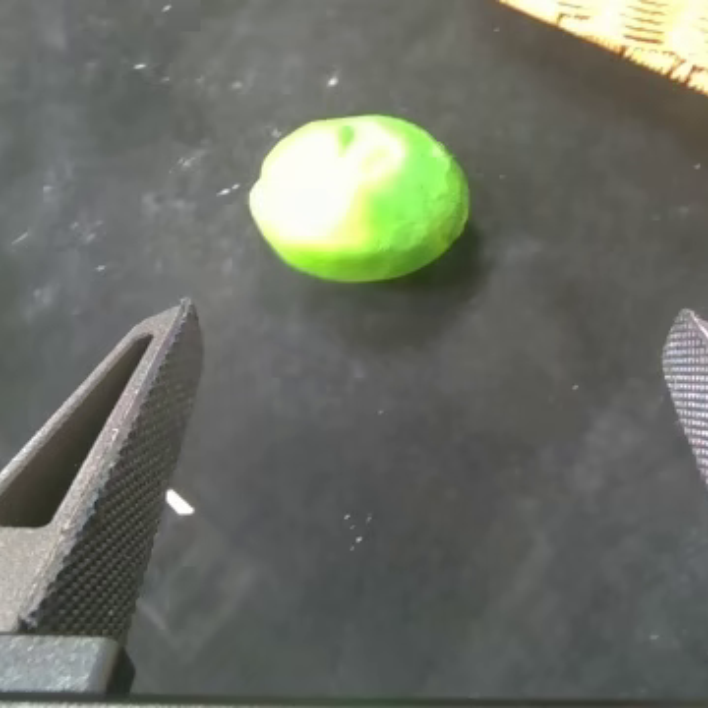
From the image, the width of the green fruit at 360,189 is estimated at 0.09 metres.
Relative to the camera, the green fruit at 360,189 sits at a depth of 0.23 metres.
